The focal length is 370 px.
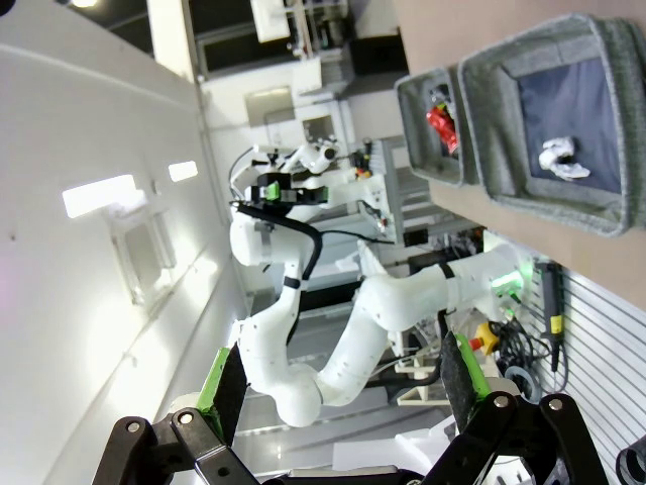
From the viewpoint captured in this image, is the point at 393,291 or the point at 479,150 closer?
the point at 479,150

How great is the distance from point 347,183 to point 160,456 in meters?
2.194

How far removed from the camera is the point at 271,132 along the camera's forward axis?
5.655 meters

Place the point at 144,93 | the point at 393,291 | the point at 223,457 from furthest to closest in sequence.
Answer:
the point at 144,93
the point at 393,291
the point at 223,457

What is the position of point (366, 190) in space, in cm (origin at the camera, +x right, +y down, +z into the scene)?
(27.3, -37.2, 221.7)

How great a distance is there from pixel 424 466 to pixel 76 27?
10.753 ft

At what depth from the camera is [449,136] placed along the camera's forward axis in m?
0.684

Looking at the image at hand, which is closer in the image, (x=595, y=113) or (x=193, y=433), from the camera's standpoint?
(x=193, y=433)

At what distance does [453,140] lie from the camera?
66.2cm

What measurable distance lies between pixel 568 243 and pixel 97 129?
9.503ft

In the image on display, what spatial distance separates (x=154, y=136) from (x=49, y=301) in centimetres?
240.9

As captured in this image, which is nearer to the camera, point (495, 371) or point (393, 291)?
point (393, 291)

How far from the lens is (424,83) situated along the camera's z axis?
782 millimetres

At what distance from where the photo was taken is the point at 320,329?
210.78 inches

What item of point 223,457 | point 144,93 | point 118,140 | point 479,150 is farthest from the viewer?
point 144,93

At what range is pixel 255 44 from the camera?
5.351 meters

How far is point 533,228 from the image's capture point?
536 mm

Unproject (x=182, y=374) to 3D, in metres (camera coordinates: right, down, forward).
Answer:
(-1.196, 1.049, 2.901)

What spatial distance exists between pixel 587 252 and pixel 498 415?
1.472 feet

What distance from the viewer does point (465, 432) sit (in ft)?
0.276

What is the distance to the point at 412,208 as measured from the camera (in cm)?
249.4

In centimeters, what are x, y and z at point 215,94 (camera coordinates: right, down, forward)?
(-172.4, -254.6, 546.5)

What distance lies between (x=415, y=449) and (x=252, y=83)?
5716 mm
